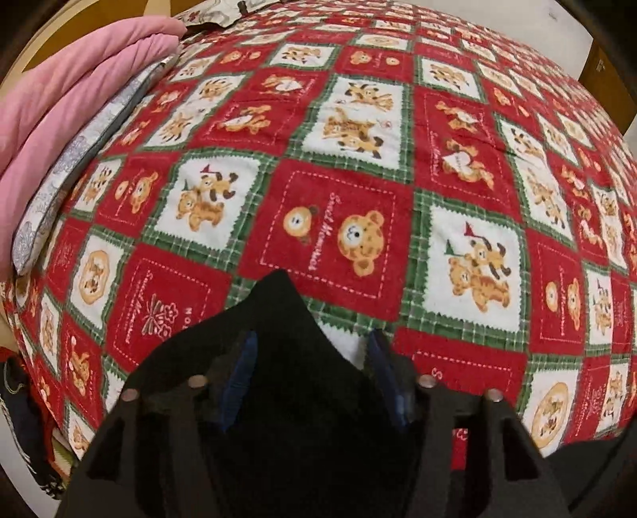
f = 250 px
Which is closer: the spot at pixel x=246, y=245, the bed at x=358, y=132?

spot at pixel x=246, y=245

how far the bed at x=358, y=132 from the spot at pixel x=323, y=189
[millimeters] Number only.

67

Checking: how far is the spot at pixel x=422, y=192 from my camera right now (millimeters)? Number only.

145

Along the viewing direction, how far away is the spot at pixel x=280, y=223 (millimeters)? Number only.

146

is the spot at pixel x=296, y=199 nearer to camera compared to the spot at pixel x=231, y=322
True or false?

False

What's the distance from my viewpoint to the spot at pixel x=323, y=189 (millimeters)? Number only.

152

How far is the spot at pixel x=296, y=199 to the spot at pixel x=246, y=245 (millimeters)? Number only.

43

distance from the spot at pixel x=280, y=223 to the spot at pixel x=422, y=192 (millimeters)? Number only.

96

